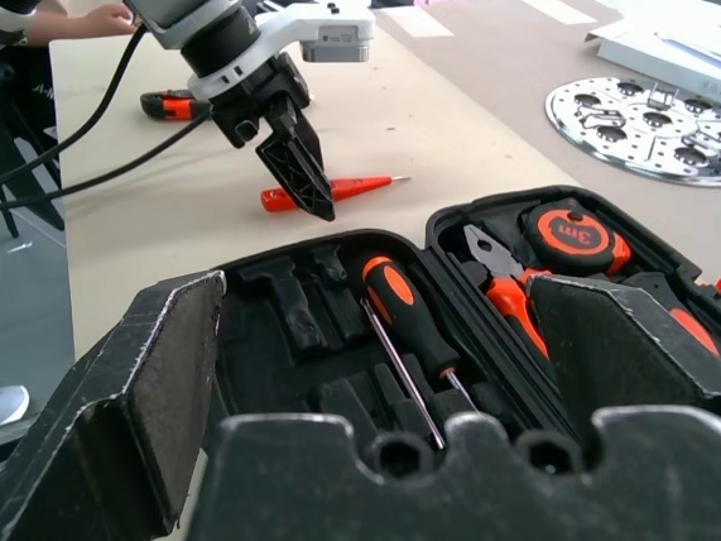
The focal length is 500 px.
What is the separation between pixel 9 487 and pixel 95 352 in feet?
0.058

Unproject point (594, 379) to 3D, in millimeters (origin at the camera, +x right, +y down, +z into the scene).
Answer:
(37, 17, 80)

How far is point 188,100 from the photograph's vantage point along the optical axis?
44.3cm

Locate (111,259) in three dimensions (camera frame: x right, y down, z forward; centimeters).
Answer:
(-16.5, -0.7, 32.4)

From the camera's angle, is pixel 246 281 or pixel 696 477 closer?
pixel 696 477

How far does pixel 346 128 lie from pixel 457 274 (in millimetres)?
231

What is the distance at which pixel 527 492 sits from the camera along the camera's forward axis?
0.045m

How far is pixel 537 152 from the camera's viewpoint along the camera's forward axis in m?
0.442

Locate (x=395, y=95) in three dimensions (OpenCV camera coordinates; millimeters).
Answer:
(36, -180, 516)

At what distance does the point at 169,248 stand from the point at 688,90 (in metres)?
0.535

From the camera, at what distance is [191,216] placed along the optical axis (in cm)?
35.7

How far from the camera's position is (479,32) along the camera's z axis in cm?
66.2

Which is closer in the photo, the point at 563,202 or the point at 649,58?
the point at 563,202

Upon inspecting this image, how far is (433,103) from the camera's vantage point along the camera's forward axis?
19.96 inches

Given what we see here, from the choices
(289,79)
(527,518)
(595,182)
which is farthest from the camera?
(595,182)

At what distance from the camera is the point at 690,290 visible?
0.285 metres

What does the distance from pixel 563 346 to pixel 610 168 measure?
1.287ft

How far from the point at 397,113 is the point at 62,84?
1.129 feet

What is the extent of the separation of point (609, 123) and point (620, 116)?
1.9cm

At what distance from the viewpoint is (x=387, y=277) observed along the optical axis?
0.284 metres

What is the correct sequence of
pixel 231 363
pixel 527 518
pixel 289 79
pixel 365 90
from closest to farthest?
pixel 527 518
pixel 231 363
pixel 289 79
pixel 365 90

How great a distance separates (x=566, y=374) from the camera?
90 mm

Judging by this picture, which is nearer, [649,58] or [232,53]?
[232,53]
